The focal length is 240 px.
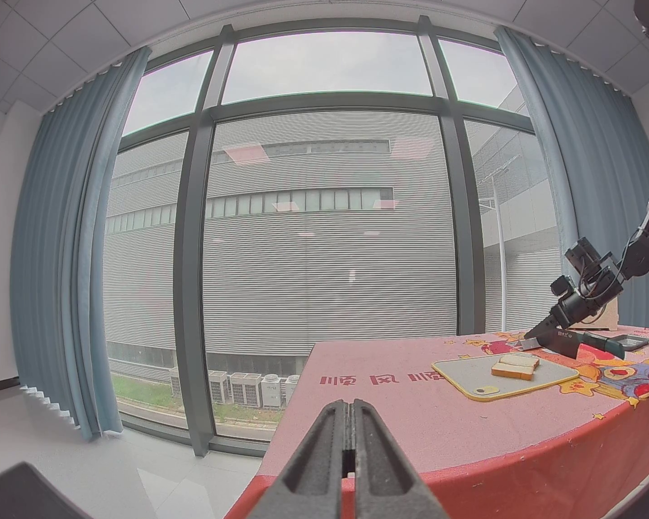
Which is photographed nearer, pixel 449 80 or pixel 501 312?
pixel 501 312

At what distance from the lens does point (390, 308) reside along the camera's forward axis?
3.790 feet

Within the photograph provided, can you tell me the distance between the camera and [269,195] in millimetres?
1271

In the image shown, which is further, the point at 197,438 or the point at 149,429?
the point at 149,429

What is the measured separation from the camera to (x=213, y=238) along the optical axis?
1.278 metres

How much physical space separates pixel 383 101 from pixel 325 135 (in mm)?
405

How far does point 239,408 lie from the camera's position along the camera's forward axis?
116.4cm

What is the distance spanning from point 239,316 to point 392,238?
0.912m

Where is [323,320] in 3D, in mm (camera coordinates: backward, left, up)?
(-1175, 9, -310)

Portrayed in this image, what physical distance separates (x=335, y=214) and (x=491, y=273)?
860mm

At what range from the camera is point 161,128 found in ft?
4.327

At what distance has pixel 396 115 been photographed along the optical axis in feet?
4.163

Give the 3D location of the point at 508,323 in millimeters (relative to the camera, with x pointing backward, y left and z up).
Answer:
(-993, -961, -313)

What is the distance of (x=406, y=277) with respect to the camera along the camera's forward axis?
1167 mm

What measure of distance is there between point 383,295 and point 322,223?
489mm

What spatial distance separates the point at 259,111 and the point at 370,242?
102.7cm

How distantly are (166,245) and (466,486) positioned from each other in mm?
1570

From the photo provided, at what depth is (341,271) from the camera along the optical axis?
1195 millimetres

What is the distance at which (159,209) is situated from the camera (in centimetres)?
128.7

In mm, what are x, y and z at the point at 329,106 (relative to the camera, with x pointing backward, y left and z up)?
(-1266, -15, 897)

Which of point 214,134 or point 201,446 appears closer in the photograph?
point 201,446
